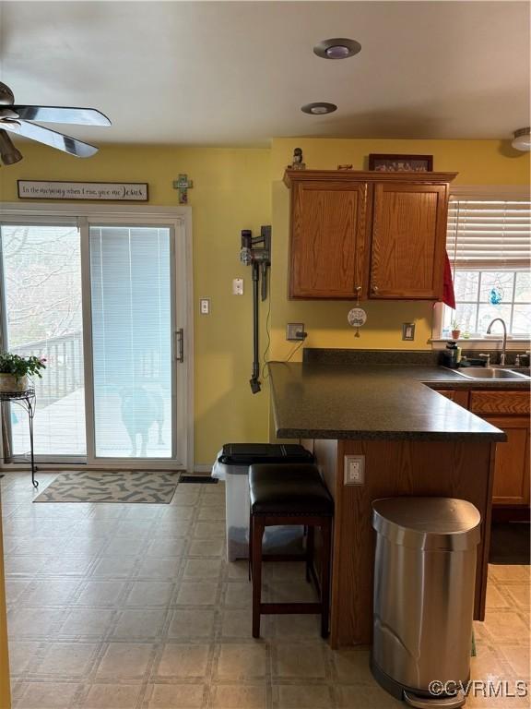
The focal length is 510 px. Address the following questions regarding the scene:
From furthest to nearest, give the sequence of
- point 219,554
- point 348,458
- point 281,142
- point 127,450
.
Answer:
point 127,450
point 281,142
point 219,554
point 348,458

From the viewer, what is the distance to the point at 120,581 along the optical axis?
8.51 feet

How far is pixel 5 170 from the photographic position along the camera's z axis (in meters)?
3.81

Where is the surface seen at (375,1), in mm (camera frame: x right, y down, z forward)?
(395, -1265, 1832)

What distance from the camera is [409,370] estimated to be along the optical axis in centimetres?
342

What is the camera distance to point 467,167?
3545 millimetres

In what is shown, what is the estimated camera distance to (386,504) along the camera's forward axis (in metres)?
1.94

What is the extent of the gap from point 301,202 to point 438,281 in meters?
1.01

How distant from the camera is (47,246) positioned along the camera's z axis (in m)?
3.97

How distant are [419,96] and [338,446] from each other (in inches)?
77.1

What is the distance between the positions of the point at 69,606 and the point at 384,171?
3.00 m

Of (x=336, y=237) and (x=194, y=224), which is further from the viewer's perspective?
(x=194, y=224)

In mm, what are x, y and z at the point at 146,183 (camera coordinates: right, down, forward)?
(-904, -1295, 3867)

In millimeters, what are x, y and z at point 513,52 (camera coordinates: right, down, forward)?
(1084, -1318, 2229)

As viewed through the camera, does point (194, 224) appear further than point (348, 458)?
Yes

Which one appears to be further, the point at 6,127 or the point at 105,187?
the point at 105,187

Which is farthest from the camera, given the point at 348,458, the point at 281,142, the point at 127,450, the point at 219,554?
the point at 127,450

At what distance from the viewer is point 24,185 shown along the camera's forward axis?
3.83 m

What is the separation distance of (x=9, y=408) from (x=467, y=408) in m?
3.42

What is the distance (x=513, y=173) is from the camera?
3559 mm

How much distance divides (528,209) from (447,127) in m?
0.87

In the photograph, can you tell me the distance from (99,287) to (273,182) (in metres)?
1.56

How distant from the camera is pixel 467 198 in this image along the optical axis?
3572 millimetres
